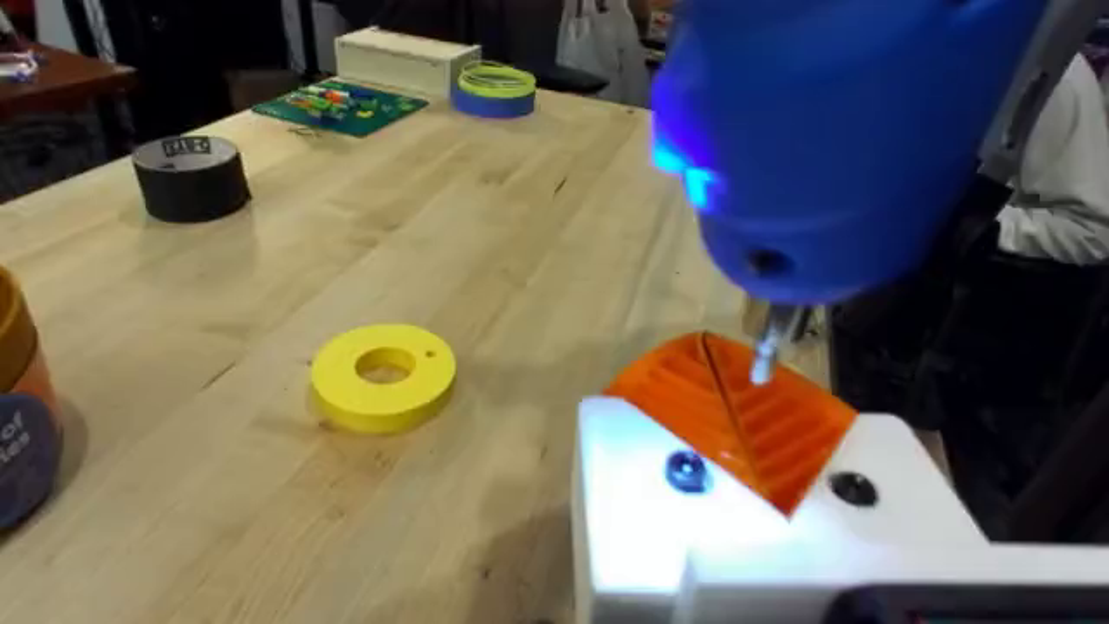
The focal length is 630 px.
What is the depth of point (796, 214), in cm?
8.4
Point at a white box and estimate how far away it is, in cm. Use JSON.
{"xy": [408, 63], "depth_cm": 90.6}
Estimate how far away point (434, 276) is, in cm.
52.1
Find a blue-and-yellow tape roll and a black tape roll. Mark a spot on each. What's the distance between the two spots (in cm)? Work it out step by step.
Blue-and-yellow tape roll: at (494, 87), depth ≈ 87.0 cm
Black tape roll: at (191, 177), depth ≈ 54.0 cm
Offset across the image ≈ 30.4 cm
Depth offset = 87.0 − 54.0 = 33.0 cm
Straight-line distance = √(offset across the image² + depth offset²) = √(30.4² + 33.0²) = 44.9 cm
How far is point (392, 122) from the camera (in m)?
0.81
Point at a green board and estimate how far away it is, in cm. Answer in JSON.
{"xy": [338, 104], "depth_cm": 82.7}
